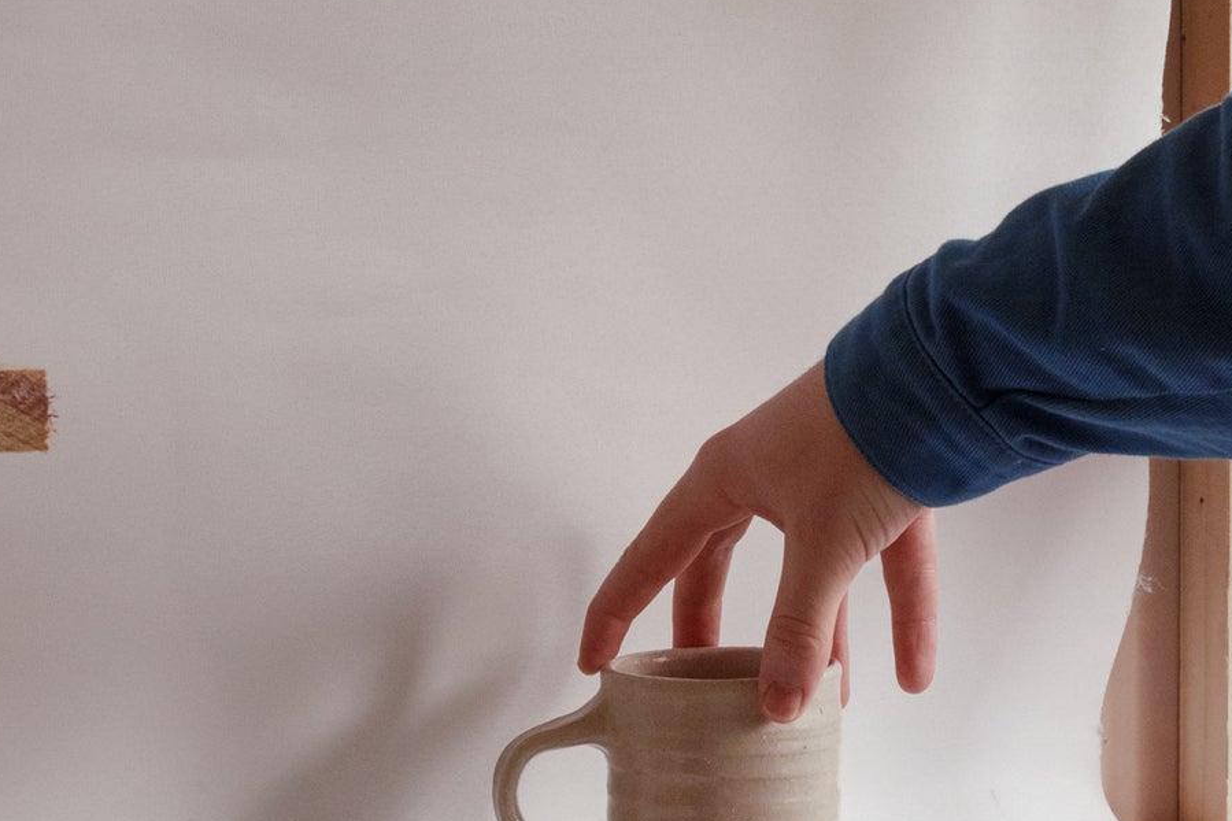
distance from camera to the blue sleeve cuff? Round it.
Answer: 1.6 m.
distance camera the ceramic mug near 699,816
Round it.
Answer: 1.6 m.
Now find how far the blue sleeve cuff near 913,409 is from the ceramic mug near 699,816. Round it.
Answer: 0.2 m.
